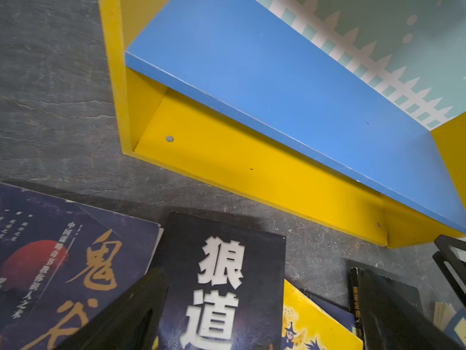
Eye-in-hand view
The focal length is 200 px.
Tapping the book at (63, 254) on its left edge sends it which way, away from the centre or toward the centre of the image?
Answer:
toward the centre
Seen through the front of a slide of this image, which side holds the book at (63, 254), left or right?
Answer:
left
